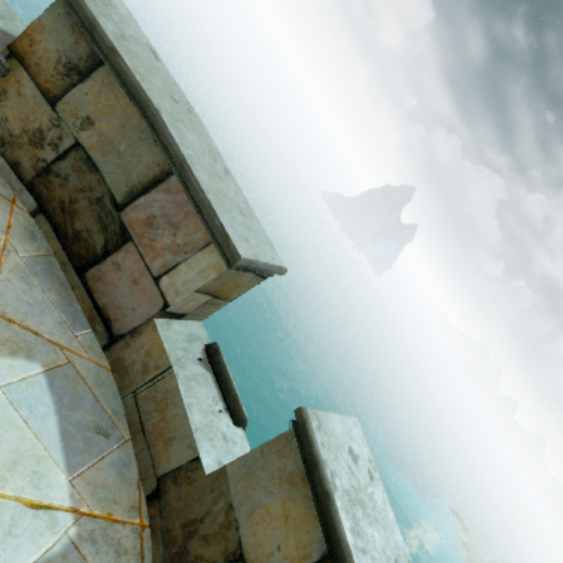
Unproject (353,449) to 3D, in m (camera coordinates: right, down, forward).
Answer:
(0.49, 1.14, 3.08)

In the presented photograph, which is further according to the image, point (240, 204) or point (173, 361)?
point (240, 204)

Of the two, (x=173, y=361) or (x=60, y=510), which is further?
(x=173, y=361)

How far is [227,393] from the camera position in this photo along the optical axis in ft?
12.8

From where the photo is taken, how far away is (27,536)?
2558 mm

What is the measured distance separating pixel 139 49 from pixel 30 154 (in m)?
1.21

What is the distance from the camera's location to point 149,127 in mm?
3955

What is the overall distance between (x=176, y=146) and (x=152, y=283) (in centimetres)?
105

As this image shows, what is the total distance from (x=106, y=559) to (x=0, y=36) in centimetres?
396

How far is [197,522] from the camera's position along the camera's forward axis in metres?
3.05

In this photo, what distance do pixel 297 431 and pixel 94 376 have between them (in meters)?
1.71

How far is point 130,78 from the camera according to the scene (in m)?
3.86

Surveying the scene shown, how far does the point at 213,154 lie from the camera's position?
4250mm

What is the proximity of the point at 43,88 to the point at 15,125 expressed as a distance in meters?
0.39

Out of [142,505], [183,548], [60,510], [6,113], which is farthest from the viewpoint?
[6,113]

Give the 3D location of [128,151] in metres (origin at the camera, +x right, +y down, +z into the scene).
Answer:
(-1.18, -0.98, 4.02)

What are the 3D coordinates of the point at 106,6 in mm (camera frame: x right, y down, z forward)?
(-1314, -2059, 4084)

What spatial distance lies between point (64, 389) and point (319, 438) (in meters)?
1.84

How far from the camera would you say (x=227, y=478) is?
310cm

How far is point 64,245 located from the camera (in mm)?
4196

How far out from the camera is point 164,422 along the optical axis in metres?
3.55

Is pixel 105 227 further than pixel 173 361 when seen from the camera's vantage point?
Yes

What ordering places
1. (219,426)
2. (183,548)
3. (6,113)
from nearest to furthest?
1. (183,548)
2. (219,426)
3. (6,113)
